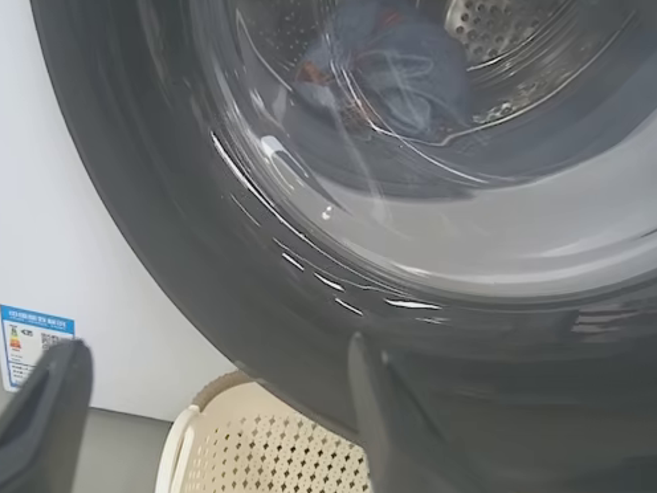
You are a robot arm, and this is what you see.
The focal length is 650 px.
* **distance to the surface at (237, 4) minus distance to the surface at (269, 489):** -163 mm
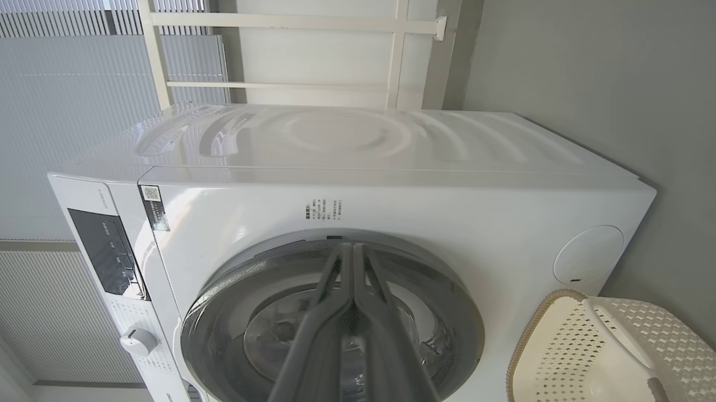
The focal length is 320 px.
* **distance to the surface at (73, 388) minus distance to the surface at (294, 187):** 1364 mm
